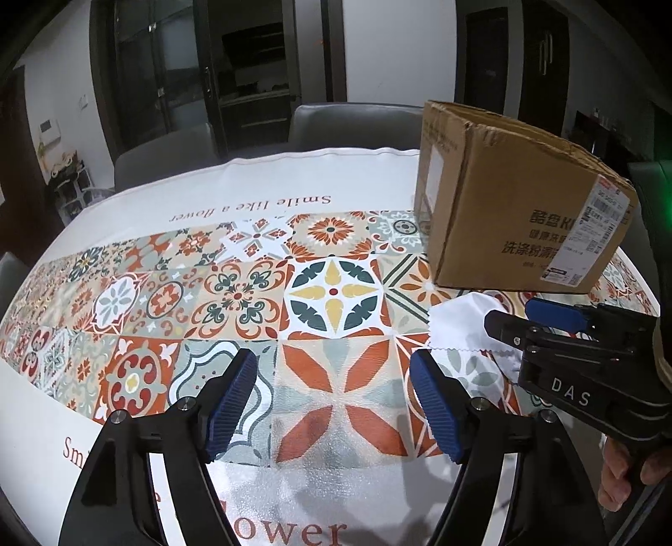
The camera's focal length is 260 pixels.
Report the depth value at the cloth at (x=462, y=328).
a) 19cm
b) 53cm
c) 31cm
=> a
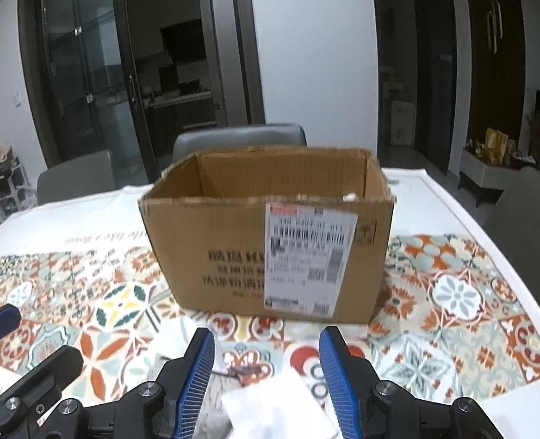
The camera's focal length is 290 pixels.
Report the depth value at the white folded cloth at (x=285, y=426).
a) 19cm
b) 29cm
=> a
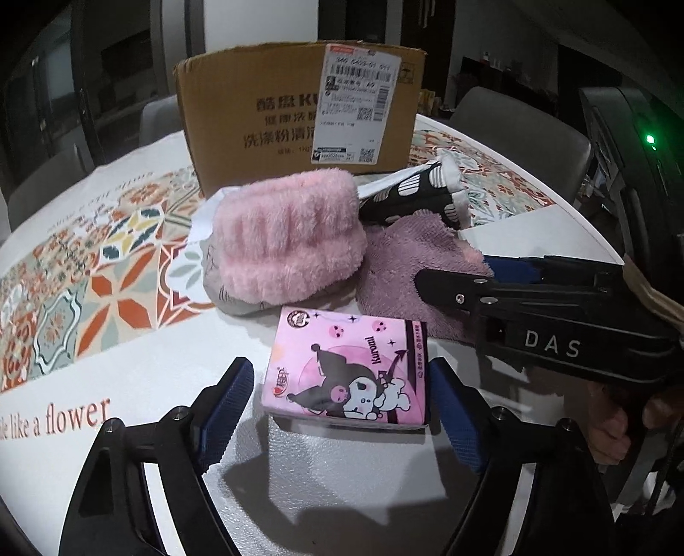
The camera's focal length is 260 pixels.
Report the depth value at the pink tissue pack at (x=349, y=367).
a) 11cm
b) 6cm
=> a
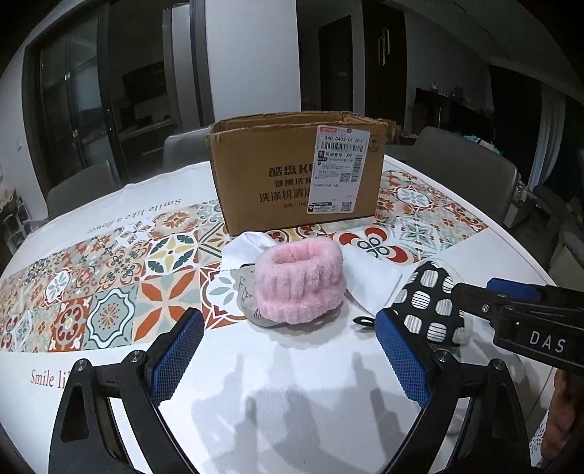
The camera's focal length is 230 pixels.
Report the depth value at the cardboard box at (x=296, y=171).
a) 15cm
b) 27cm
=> b
